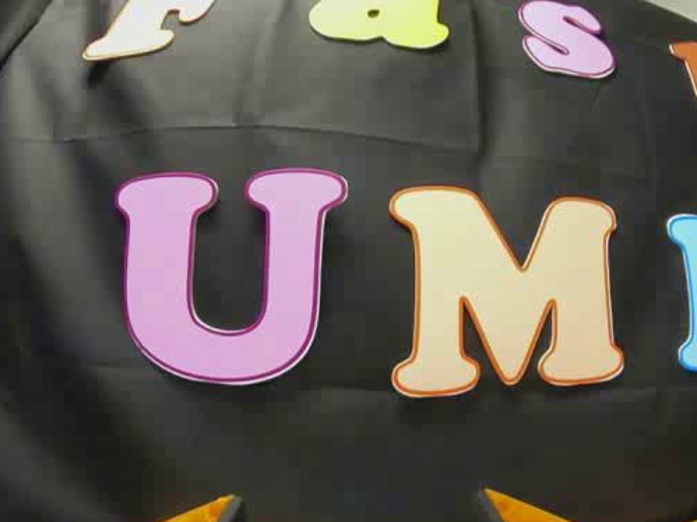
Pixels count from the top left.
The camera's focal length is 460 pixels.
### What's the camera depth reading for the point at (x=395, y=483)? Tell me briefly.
49.2 centimeters.

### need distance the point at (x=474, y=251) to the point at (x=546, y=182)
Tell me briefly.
Roughly 17.0 centimeters.

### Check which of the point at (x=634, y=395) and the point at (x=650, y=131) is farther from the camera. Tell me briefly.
the point at (x=650, y=131)

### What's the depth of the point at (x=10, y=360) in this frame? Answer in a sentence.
The point at (x=10, y=360) sits about 51.9 centimeters away.

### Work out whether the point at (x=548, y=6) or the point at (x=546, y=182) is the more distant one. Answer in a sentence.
That's the point at (x=548, y=6).

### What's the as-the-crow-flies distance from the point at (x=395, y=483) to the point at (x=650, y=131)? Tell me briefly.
Close to 72.8 centimeters.

